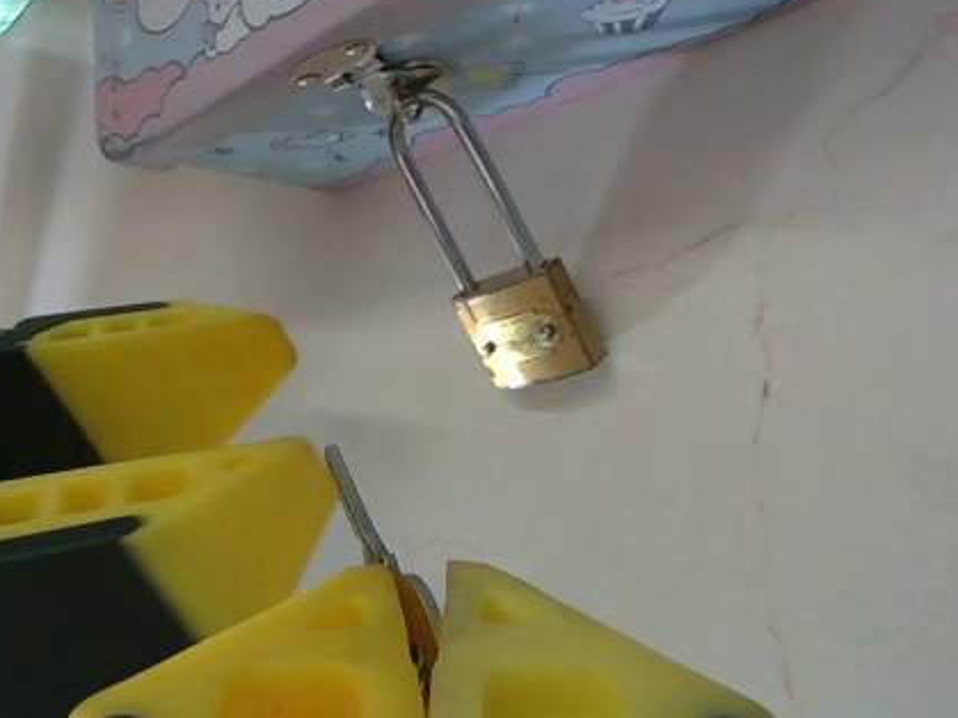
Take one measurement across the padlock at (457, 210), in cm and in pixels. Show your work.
Real size ≈ 8.7 cm
Edge pixels: (348, 44), (567, 376)
Size in pixels = √((567 - 348)² + (376 - 44)²) = 398 px
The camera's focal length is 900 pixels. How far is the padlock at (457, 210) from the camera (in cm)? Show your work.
Depth = focal length · real size / size in pixels = 900 · 8.7 / 398 = 19.7 cm
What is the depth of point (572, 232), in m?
0.218
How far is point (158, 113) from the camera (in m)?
0.217
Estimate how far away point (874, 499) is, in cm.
16.6
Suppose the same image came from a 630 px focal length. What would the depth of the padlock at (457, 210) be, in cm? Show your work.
Depth = focal length · real size / size in pixels = 630 · 8.7 / 398 = 13.8 cm
